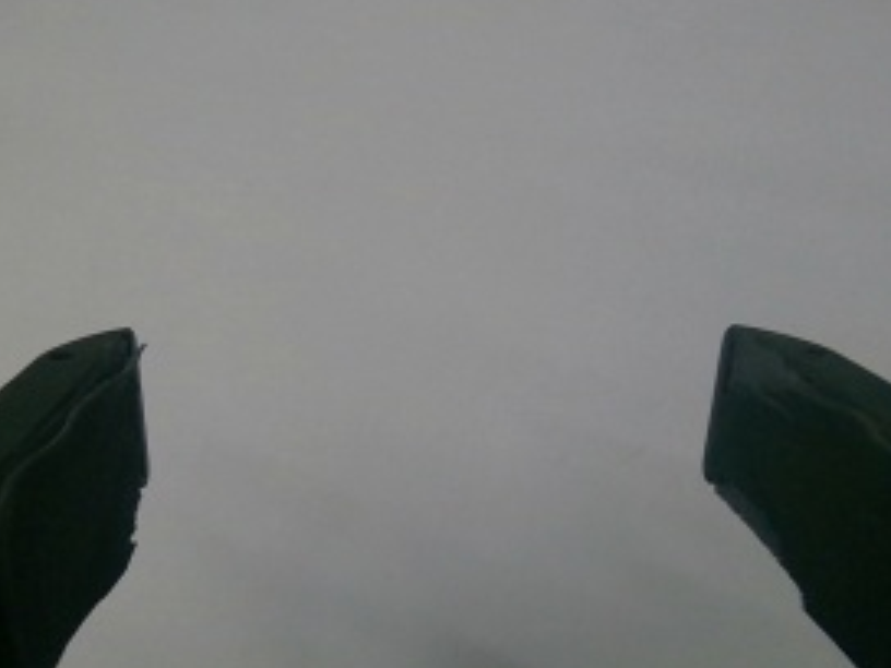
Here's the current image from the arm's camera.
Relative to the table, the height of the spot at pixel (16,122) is 0 mm.
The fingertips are 54 mm off the table.
